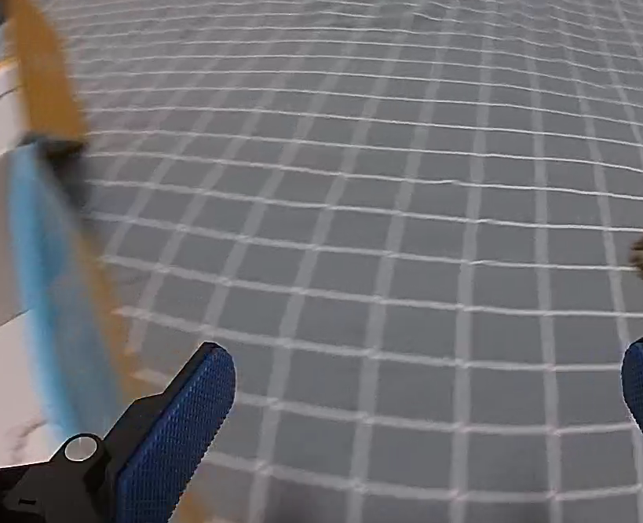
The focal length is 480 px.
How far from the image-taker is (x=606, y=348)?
0.243 metres

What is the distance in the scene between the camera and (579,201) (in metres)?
0.316

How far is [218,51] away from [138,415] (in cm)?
51.7

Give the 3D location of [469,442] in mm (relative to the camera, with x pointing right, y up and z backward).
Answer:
(72, -95, -228)

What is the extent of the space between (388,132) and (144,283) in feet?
0.747

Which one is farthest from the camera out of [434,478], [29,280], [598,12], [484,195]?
[598,12]

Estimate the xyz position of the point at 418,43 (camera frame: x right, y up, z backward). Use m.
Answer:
(0.101, 0.240, -0.486)

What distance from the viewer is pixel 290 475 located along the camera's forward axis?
0.762ft

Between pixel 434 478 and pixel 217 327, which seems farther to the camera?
pixel 217 327

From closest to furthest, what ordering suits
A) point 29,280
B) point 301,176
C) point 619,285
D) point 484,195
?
point 29,280 → point 619,285 → point 484,195 → point 301,176

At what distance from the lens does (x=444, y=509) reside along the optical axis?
21.0 centimetres

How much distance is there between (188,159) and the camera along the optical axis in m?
0.391

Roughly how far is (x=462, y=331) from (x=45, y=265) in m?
0.221

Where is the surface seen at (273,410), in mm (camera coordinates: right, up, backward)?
(-28, -80, -254)

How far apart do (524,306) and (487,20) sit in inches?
16.19

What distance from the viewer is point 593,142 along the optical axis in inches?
14.04

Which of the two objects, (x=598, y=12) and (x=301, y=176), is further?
(x=598, y=12)

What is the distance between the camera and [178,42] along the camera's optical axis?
1.798ft

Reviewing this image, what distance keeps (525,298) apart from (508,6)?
1.507ft

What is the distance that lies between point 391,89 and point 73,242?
31.2 centimetres

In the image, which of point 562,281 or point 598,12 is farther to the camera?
point 598,12

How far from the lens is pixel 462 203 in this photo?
12.95 inches

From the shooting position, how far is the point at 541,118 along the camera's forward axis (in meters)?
0.384
